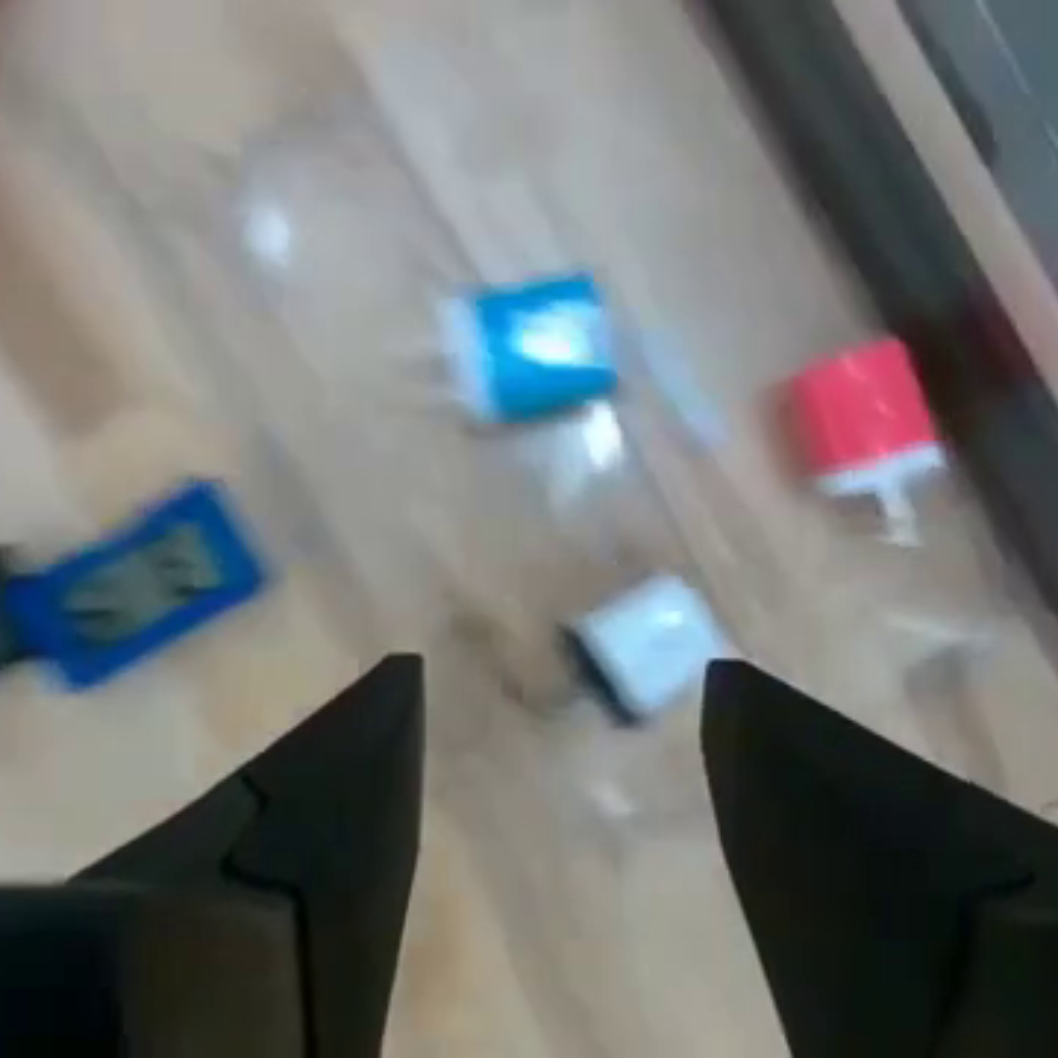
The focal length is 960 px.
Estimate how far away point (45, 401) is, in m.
0.271
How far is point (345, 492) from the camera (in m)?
0.271
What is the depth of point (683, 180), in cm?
26.6
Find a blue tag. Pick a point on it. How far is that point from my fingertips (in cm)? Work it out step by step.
Where the fingertips would meet: at (571, 696), depth ≈ 10.9 cm
Blue tag: at (145, 586), depth ≈ 26.0 cm
Ahead = object depth - fingertip depth = 26.0 - 10.9 = 15.1 cm
Right of the fingertips ≈ -10.2 cm
Down from the fingertips ≈ -0.4 cm
Total distance = sqrt(ahead^2 + right^2 + down^2) = sqrt(15.1^2 + (-10.2)^2 + (-0.4)^2) = 18.2 cm
